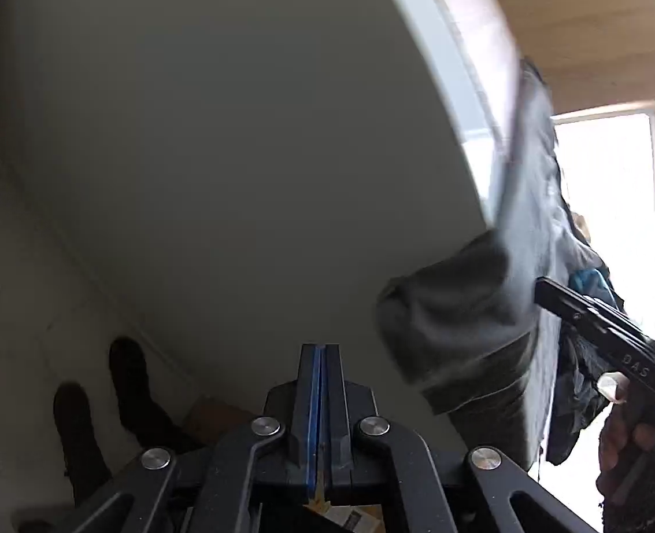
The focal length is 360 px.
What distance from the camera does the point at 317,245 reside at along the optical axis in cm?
22.2

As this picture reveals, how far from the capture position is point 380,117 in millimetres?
144

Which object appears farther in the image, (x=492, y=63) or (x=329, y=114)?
(x=492, y=63)

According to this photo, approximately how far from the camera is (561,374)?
1.557 ft

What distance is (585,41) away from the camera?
48.3 cm

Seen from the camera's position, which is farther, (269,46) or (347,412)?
(269,46)

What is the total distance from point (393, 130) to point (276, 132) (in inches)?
2.51

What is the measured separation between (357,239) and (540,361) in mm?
242

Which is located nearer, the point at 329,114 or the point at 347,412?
the point at 347,412

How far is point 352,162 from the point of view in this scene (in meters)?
0.167

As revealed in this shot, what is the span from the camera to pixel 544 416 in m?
0.365

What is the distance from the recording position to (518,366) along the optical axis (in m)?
0.206

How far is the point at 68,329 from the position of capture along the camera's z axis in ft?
1.880

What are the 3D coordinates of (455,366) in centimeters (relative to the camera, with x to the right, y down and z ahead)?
(7.0, 5.5, 18.2)

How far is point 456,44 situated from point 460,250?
112 millimetres

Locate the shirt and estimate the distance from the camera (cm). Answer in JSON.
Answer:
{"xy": [456, 324], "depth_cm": 17.7}

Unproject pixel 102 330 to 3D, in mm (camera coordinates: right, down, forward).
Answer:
(-470, 137, 627)

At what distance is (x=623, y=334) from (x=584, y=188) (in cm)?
81.8
